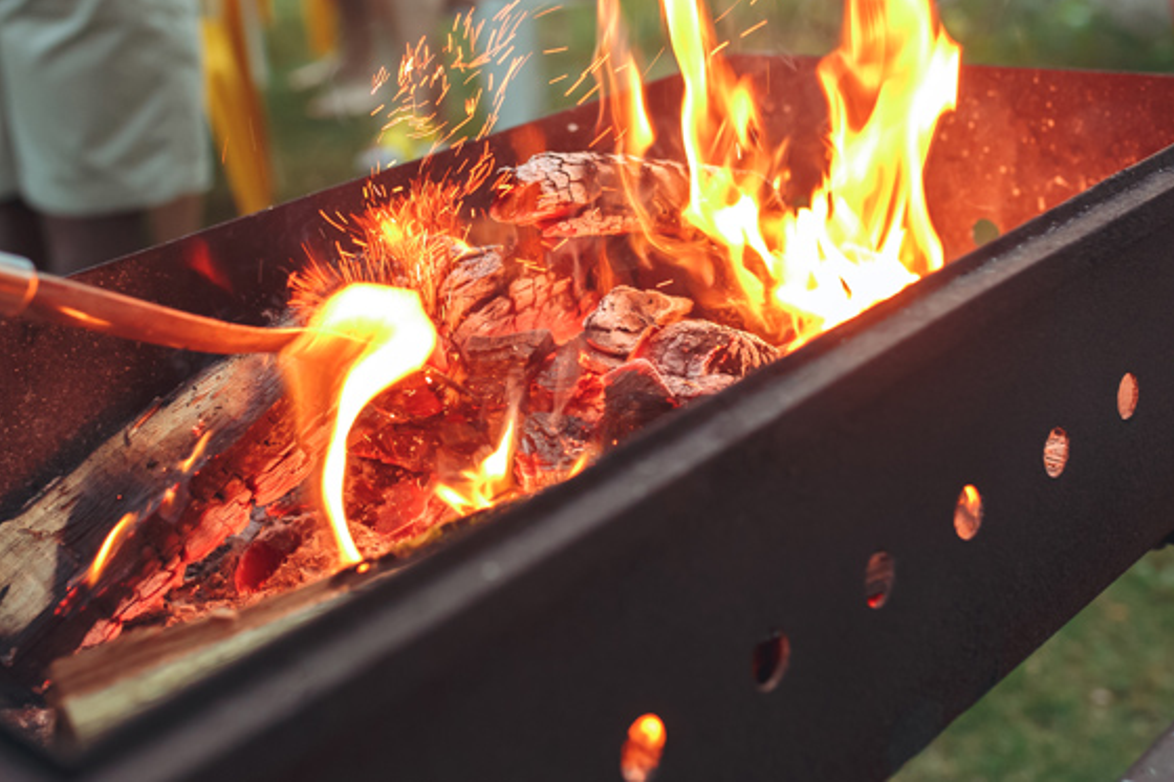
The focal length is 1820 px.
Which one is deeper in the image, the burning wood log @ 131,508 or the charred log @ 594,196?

the charred log

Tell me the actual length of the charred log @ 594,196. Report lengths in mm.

90 millimeters

